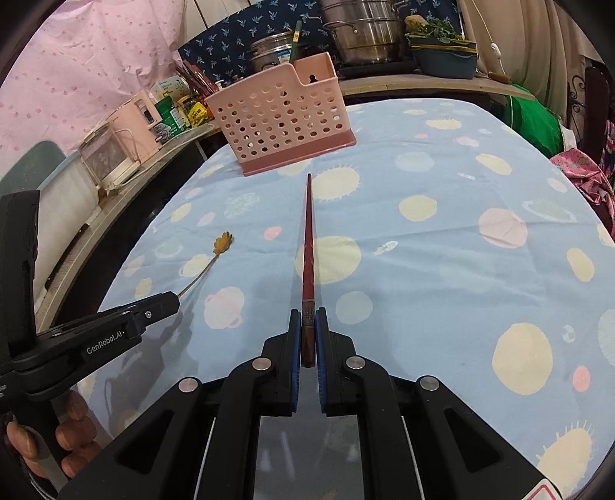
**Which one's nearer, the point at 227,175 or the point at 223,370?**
point at 223,370

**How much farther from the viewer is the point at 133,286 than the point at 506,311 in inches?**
5.9

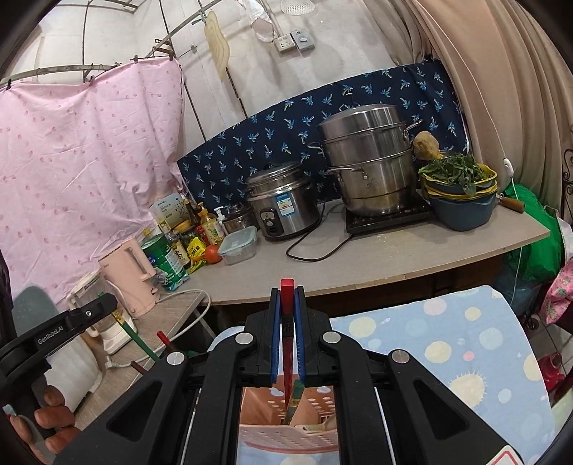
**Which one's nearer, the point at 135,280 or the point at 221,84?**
point at 135,280

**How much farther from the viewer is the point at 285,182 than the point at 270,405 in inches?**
20.5

